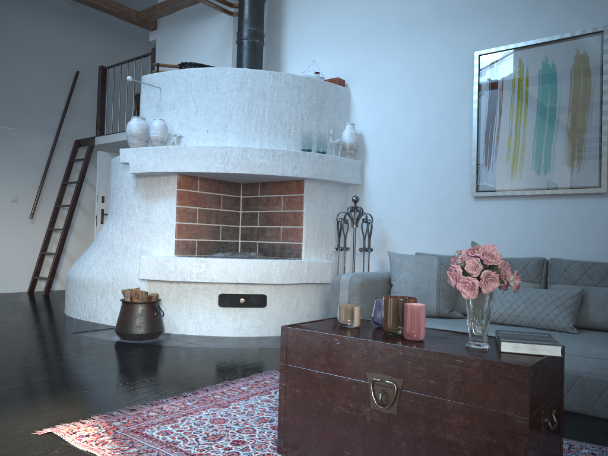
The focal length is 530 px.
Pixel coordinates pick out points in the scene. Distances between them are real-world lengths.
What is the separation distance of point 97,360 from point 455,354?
2.62 metres

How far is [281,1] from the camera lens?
5690mm

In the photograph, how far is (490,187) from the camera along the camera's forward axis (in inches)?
165

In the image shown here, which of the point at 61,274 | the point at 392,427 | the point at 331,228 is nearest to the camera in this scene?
the point at 392,427

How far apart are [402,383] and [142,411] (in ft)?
4.44

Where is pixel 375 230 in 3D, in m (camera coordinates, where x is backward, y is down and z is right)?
(-4.86, 0.02, 0.66)

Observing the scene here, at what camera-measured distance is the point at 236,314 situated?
449 cm

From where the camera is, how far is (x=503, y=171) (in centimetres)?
413

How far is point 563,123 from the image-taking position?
12.7 feet

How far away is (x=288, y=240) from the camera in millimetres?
4770

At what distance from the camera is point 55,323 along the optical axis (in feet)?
15.7

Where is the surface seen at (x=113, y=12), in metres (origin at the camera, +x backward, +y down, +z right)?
(-6.30, -2.58, -2.28)

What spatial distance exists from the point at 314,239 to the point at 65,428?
287 cm

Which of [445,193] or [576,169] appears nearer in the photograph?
[576,169]

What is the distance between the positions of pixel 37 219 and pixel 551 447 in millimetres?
7425

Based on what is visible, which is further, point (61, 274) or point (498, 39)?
point (61, 274)

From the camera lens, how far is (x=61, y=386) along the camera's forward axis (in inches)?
112

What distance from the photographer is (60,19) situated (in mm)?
7699

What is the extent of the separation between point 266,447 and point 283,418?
0.17 m

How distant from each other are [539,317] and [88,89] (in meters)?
7.32

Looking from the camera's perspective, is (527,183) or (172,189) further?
(172,189)

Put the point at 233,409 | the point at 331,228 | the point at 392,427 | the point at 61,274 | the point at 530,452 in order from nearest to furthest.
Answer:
the point at 530,452 → the point at 392,427 → the point at 233,409 → the point at 331,228 → the point at 61,274

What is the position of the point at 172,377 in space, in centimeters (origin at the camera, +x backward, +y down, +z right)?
(-307, 88, -77)
